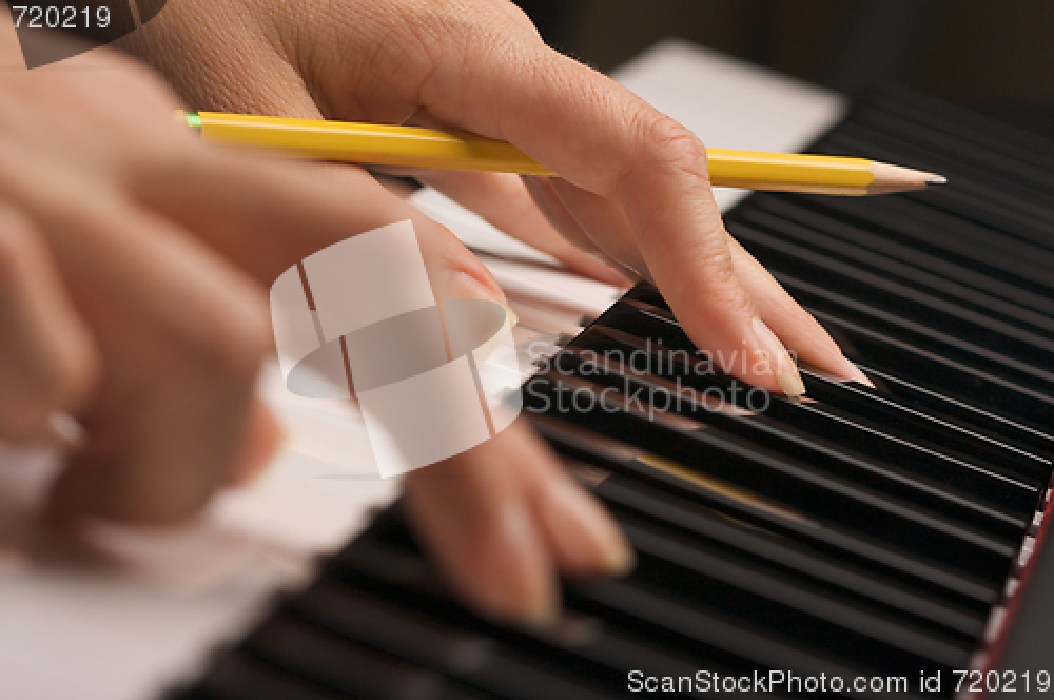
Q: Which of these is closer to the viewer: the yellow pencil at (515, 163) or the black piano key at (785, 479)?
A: black piano key
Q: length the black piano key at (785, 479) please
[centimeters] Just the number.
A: 8.5
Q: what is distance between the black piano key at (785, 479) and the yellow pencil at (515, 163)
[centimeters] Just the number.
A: 10.8
